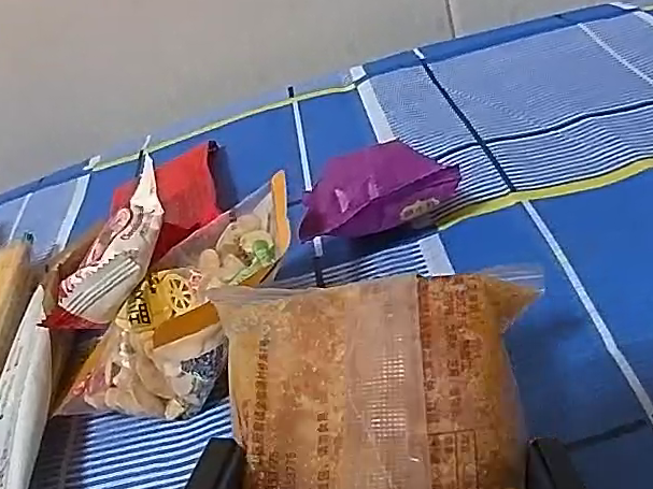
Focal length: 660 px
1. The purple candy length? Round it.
I'd guess 5cm.
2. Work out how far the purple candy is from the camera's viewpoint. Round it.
About 22cm from the camera.
